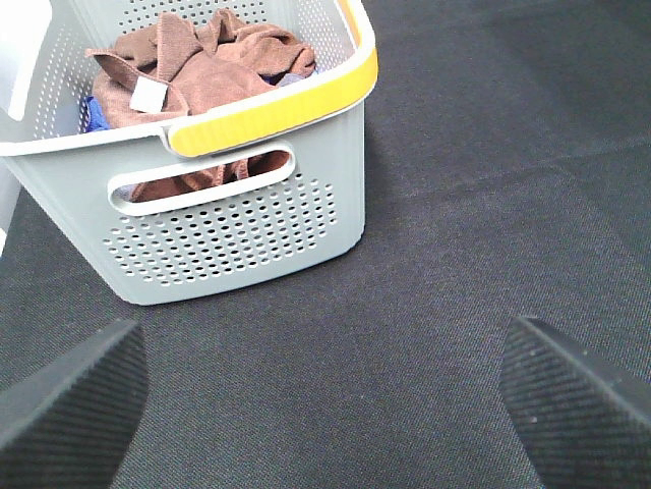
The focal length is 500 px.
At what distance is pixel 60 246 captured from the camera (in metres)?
0.49

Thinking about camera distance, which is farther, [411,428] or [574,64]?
[574,64]

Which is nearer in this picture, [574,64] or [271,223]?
[271,223]

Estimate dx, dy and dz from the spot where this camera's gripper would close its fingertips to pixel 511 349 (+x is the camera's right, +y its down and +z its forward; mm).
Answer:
(43, -2, -4)

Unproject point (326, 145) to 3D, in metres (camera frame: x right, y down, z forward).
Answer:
(0.002, -0.052, 0.339)

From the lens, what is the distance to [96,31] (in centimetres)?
57.4

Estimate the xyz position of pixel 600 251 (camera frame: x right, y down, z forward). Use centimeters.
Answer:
(23.2, 2.4, 42.5)

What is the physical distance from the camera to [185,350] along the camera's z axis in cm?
40.1

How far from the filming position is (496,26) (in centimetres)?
66.9

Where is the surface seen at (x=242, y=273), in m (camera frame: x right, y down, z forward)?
(-0.067, 0.043, 0.414)

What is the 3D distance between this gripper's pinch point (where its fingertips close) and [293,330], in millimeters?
289

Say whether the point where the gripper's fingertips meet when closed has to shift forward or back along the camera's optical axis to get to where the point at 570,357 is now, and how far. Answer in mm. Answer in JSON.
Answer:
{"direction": "back", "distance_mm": 24}

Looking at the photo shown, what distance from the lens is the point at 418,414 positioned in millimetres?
351

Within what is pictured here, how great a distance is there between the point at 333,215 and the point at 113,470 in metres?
0.30

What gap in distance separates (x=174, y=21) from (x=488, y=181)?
37.3 cm

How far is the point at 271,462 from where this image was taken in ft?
1.12

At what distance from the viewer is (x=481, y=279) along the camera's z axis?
1.370ft

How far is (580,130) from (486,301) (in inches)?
9.38

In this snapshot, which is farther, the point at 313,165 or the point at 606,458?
the point at 313,165

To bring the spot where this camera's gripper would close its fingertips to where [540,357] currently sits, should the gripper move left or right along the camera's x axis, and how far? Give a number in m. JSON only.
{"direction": "right", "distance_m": 0.044}

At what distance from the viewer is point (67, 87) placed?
1.588ft

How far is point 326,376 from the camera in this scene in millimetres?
376

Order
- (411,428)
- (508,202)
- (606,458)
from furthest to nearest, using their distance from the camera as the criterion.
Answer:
(508,202) > (411,428) > (606,458)

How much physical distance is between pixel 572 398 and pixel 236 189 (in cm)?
27.4

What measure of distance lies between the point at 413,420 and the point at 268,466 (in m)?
0.10

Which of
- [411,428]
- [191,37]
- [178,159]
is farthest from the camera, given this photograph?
[191,37]
